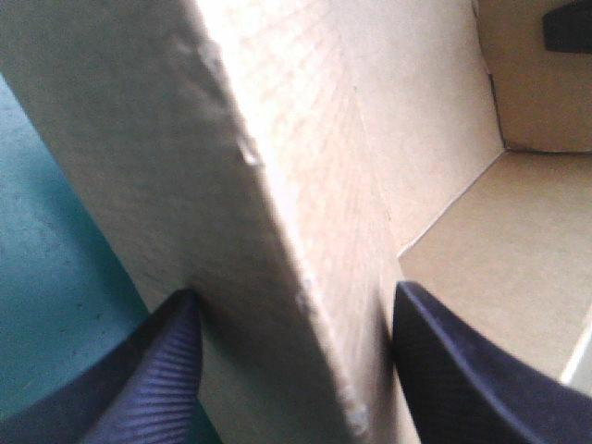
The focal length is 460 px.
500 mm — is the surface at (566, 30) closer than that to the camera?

Yes.

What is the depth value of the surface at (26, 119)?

232 mm.

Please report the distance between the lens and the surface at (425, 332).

Close to 94 mm.

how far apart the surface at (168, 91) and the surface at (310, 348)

Roughly 56 mm in a straight line.

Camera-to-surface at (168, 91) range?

Around 77 mm.

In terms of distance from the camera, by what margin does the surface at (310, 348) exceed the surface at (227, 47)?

Depth difference is 21 mm.

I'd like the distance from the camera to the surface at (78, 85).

About 100 mm.

